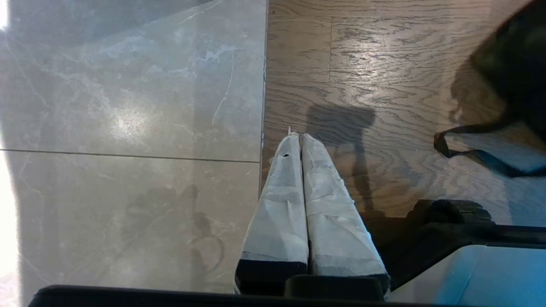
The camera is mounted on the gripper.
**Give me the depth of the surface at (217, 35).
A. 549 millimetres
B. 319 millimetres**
A

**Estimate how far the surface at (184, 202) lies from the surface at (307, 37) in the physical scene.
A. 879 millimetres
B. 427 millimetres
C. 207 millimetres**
B

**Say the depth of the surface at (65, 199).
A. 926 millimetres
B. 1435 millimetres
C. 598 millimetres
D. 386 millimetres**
C

